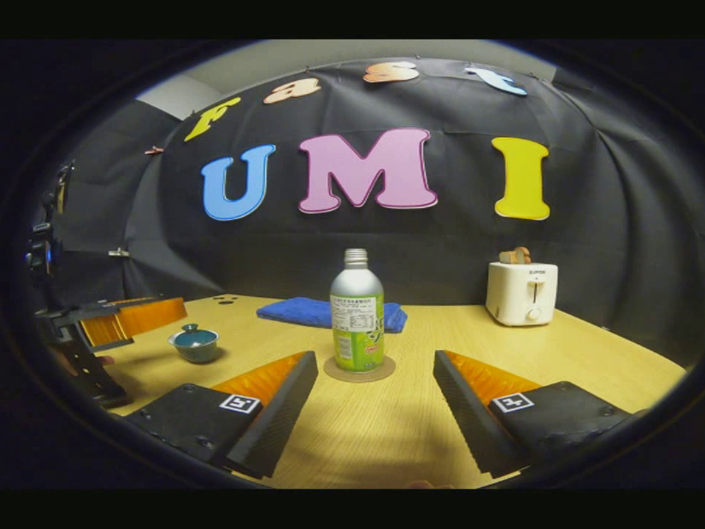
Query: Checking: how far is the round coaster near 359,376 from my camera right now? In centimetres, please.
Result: 27.5 centimetres
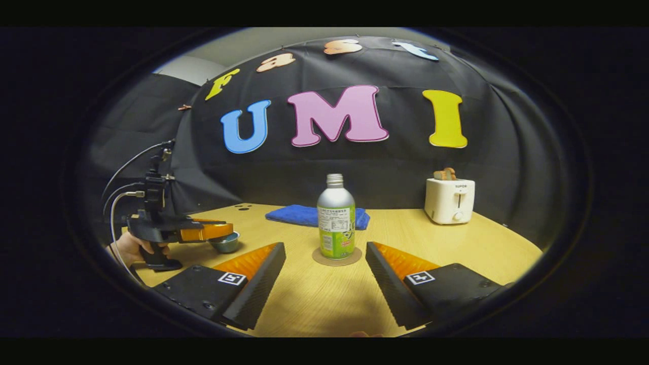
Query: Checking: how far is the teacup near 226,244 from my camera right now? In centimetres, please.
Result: 26.9 centimetres
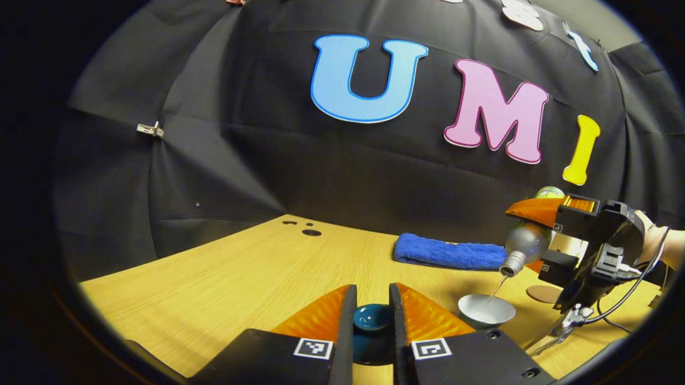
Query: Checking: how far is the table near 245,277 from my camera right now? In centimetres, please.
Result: 28.5 centimetres
